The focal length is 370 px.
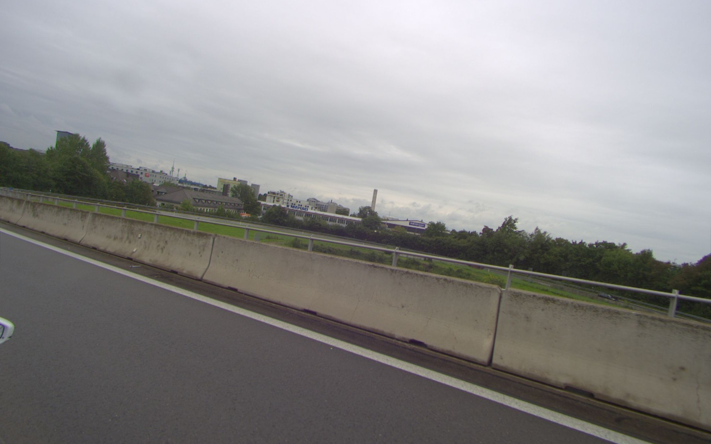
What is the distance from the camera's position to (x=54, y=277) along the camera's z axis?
21.8 feet

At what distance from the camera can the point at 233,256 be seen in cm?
767

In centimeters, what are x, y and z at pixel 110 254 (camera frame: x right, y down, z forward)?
(-678, 59, 1004)

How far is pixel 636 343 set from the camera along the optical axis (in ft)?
13.6

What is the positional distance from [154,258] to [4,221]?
1159cm

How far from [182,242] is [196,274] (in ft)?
3.58

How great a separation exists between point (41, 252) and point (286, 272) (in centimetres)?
708

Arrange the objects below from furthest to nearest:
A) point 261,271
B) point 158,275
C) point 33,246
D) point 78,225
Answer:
point 78,225 > point 33,246 > point 158,275 > point 261,271

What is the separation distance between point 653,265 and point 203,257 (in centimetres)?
9250

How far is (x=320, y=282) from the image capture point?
254 inches

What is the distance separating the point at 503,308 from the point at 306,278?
335 cm

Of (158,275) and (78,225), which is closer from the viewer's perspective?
(158,275)

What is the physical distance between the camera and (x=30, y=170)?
6837 centimetres

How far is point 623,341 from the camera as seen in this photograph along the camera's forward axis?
4.20m

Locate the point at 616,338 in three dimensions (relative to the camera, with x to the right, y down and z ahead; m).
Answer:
(3.01, 1.19, 4.25)

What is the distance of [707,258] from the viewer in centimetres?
6685

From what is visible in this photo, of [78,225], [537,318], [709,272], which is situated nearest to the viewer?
[537,318]

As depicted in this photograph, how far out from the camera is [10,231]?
12.7 meters

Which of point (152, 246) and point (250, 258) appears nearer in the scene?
point (250, 258)

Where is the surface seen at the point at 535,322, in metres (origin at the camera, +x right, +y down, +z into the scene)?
(2.28, 1.11, 4.69)

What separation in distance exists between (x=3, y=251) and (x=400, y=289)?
950cm

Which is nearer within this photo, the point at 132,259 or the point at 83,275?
the point at 83,275

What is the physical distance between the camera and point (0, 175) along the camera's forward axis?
6225 centimetres
